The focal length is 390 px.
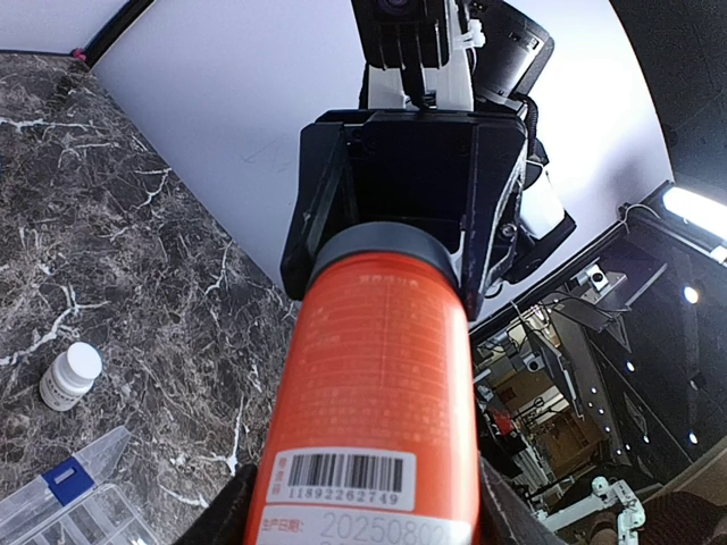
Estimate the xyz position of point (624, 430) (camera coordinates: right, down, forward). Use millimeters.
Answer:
(4109, 2382, 4612)

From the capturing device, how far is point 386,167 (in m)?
0.16

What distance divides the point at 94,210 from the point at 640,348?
5.62 meters

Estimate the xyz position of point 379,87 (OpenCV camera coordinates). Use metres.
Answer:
(0.012, -0.087, 0.167)

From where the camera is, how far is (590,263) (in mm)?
824

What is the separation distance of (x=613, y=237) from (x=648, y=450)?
18.021 ft

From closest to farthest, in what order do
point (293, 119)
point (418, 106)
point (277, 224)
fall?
point (418, 106) → point (293, 119) → point (277, 224)

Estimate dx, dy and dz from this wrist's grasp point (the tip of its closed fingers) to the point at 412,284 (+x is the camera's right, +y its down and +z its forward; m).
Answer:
(0.013, -0.051, 0.008)

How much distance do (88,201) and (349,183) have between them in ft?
1.29

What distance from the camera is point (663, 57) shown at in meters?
1.76

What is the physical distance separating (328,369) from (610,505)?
43.99 inches

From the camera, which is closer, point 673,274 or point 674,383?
point 673,274

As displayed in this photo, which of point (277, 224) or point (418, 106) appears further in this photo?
point (277, 224)

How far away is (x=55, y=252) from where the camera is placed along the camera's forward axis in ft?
1.00

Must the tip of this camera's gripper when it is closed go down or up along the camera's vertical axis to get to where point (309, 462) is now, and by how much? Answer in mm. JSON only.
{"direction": "up", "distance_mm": 20}

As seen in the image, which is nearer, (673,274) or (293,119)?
(293,119)

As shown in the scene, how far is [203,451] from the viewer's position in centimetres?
33.6

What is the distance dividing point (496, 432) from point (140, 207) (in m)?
3.75

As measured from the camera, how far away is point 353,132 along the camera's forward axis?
16.0 centimetres

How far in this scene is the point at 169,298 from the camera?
438 mm

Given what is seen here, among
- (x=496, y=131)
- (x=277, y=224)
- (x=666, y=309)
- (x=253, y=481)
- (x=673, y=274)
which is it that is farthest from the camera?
(x=666, y=309)

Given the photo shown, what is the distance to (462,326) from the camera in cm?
10.3

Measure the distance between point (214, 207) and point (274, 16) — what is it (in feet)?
1.28

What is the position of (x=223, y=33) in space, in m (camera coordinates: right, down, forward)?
(-0.243, -0.447, 0.602)

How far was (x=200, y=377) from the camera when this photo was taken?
15.83 inches

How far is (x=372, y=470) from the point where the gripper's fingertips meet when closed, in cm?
3.7

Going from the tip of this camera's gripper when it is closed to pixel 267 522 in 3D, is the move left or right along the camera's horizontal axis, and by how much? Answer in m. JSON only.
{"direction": "left", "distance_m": 0.018}
